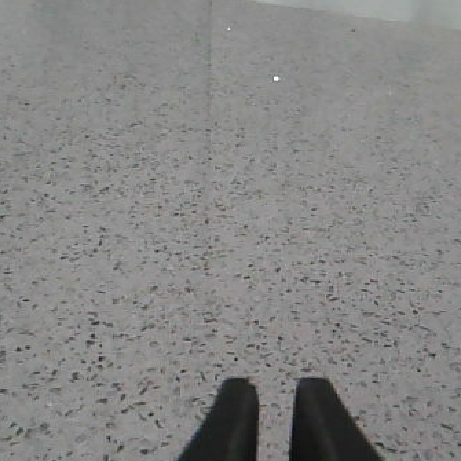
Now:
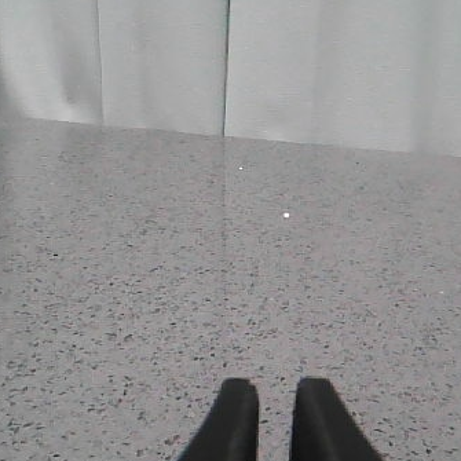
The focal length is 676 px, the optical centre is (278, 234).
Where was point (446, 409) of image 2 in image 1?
[435, 273]
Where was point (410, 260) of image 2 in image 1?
[405, 129]
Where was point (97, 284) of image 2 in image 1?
[71, 135]
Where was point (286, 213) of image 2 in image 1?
[276, 77]
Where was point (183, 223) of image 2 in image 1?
[166, 80]
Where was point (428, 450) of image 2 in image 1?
[415, 311]
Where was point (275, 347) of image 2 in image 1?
[261, 207]
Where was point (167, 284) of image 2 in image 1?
[146, 140]
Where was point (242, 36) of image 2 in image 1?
out of view
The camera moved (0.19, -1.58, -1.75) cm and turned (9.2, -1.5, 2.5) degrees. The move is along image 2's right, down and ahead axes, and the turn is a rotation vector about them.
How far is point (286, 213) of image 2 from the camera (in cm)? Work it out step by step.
Same point in image 1: (276, 77)
Lens distortion: small
Corrected for the turn = (276, 77) rotated by (-9.2, 1.5, -2.5) degrees = (289, 188)
Disparity in y = 188 - 213 = -25 px
Pixels from centre = 188 - 234 = -46 px
Depth = (focal length * move down - pixels from centre * move ahead) / disparity = (676 * (-1.58) - (-46) * (-1.75)) / (-25) = (-1068.08 - 80.5) / (-25) = -1148.58 / (-25) = 45.9 cm
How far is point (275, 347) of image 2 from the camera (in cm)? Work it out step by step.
Same point in image 1: (261, 207)
Lens distortion: small
Corrected for the turn = (261, 207) rotated by (-9.2, 1.5, -2.5) degrees = (280, 316)
Disparity in y = 316 - 347 = -31 px
Pixels from centre = 316 - 234 = 82 px
Depth = (focal length * move down - pixels from centre * move ahead) / disparity = (676 * (-1.58) - 82 * (-1.75)) / (-31) = (-1068.08 - (-143.5)) / (-31) = -924.58 / (-31) = 29.8 cm
